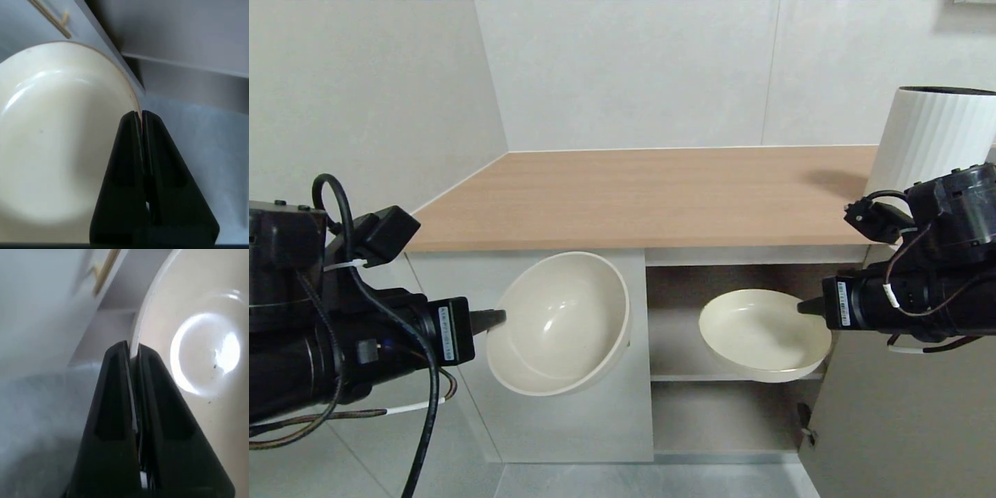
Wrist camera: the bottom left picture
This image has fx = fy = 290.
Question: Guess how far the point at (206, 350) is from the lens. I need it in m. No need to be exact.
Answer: ~0.18 m

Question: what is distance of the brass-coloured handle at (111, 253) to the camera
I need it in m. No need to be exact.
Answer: ~0.35 m

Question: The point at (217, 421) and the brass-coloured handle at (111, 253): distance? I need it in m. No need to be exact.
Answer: ~0.26 m

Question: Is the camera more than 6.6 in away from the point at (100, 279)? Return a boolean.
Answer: true

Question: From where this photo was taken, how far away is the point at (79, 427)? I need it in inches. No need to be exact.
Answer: ~35 in

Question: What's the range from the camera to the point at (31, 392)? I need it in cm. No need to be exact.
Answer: ~84 cm

